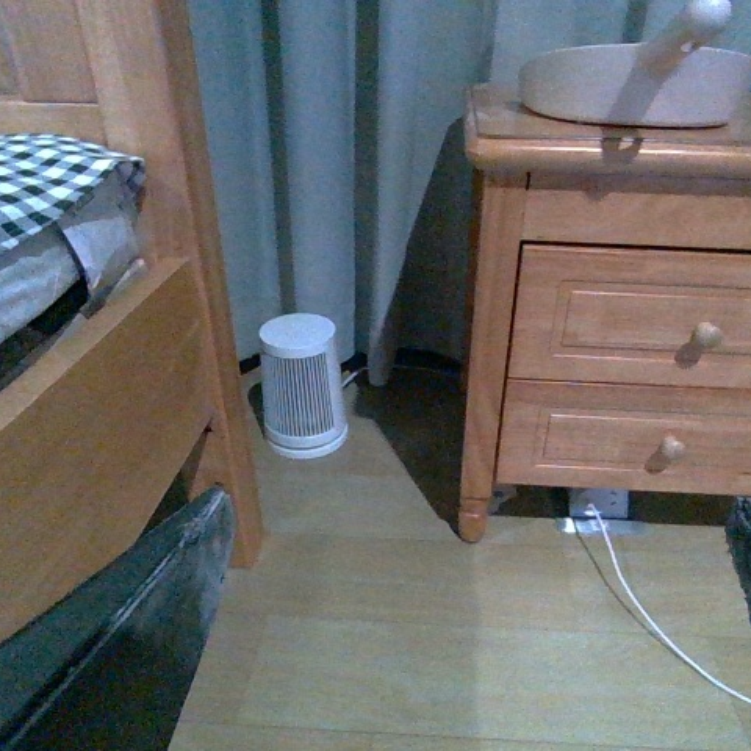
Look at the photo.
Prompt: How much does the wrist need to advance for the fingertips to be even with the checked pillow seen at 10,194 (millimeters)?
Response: 304 mm.

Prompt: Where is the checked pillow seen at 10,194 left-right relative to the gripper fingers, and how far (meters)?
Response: Left 0.258 m.

